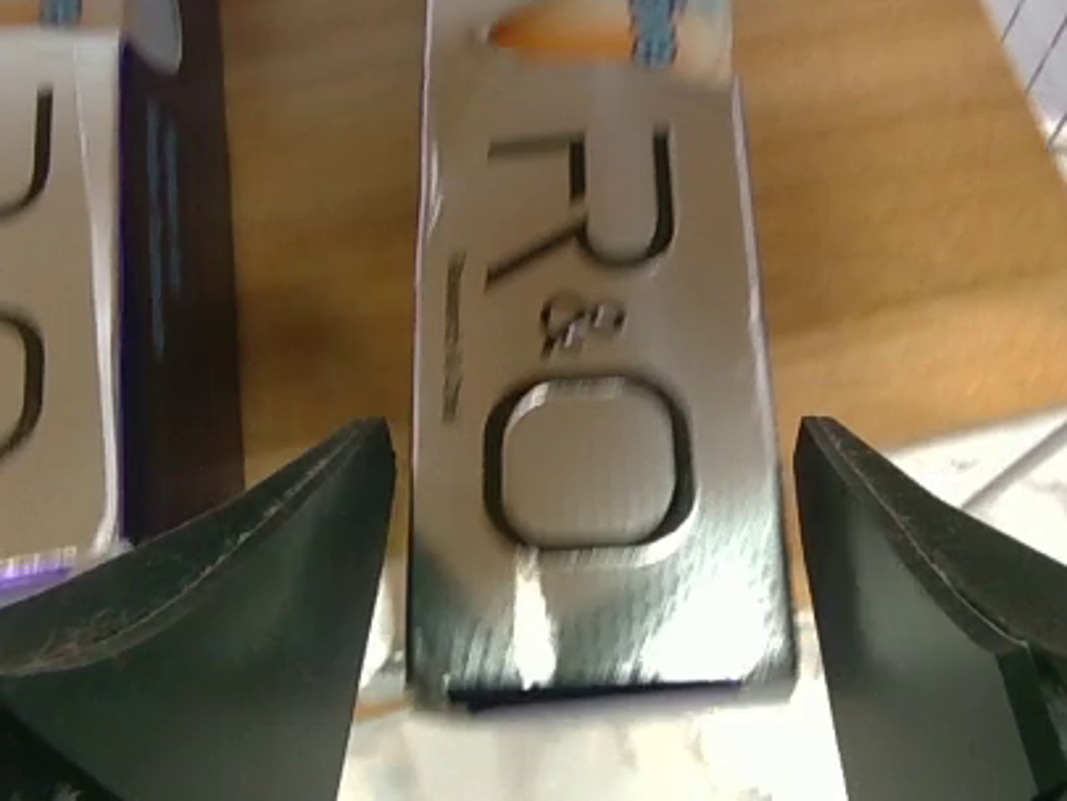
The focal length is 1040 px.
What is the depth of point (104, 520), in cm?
12.8
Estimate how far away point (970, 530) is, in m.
0.10
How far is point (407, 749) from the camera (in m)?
0.39
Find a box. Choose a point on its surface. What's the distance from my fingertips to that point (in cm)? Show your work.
Where the fingertips would meet: at (589, 443), depth ≈ 14.9 cm
Box: at (599, 552), depth ≈ 12.3 cm
Forward = object depth - fingertip depth = 12.3 - 14.9 = -2.6 cm
Right of the fingertips ≈ 0.2 cm
Down from the fingertips ≈ 1.0 cm
Straight-line distance = sqrt(forward^2 + right^2 + down^2) = sqrt((-2.6)^2 + 0.2^2 + 1.0^2) = 2.8 cm
